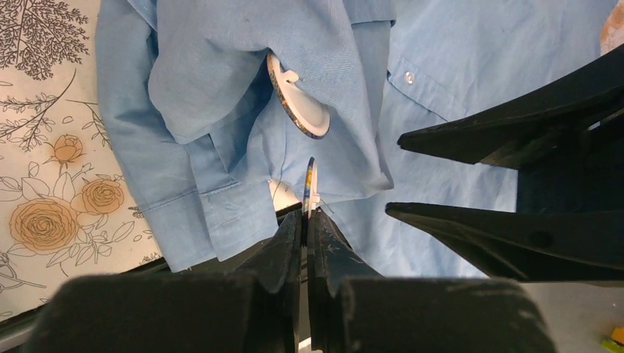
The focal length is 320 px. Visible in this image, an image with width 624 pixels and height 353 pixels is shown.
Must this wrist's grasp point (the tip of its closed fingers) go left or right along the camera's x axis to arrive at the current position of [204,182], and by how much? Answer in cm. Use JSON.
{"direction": "left", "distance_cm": 7.8}

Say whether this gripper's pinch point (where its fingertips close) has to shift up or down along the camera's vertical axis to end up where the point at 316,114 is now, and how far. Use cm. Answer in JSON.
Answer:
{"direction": "up", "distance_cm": 4.7}

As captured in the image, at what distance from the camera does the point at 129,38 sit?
0.192 m

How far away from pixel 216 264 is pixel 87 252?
3.70 inches

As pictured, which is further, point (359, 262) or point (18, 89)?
point (18, 89)

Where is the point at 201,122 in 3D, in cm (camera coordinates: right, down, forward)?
(-6.5, -3.3, 18.3)

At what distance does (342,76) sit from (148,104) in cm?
14.4

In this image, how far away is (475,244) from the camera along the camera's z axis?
16.9cm

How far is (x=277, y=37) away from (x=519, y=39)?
32.8 centimetres

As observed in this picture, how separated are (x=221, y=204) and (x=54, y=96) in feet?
0.435

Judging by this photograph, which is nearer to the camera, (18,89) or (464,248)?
(464,248)

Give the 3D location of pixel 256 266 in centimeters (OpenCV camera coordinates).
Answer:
(-1.5, 2.2, 8.2)

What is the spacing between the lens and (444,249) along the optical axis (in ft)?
1.058

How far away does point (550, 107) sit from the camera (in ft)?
0.469

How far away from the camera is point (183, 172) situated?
0.235 meters

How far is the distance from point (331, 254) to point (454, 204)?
0.274 metres

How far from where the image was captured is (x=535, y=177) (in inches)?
7.07

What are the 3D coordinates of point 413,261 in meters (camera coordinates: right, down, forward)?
(0.101, 0.083, 0.320)

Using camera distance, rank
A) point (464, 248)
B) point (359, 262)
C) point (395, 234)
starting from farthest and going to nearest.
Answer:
1. point (395, 234)
2. point (464, 248)
3. point (359, 262)

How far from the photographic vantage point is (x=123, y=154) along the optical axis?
0.225 m

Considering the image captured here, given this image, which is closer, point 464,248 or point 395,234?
point 464,248

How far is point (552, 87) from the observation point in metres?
0.147

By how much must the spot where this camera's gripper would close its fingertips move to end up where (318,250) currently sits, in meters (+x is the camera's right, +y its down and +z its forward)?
(0.004, 0.002, -0.055)

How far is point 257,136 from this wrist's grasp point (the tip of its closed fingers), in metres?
0.099

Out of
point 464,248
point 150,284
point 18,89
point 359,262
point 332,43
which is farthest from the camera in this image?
point 18,89

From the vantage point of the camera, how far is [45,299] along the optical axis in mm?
229

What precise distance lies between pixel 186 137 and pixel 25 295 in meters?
0.166
